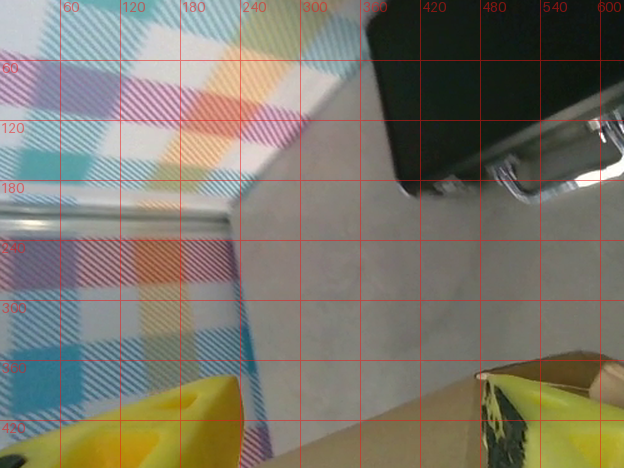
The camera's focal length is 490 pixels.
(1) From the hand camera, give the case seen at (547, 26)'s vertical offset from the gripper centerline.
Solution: up 1.5 inches
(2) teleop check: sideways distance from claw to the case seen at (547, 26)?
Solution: right 5.5 inches
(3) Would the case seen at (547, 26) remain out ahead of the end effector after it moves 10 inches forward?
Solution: yes
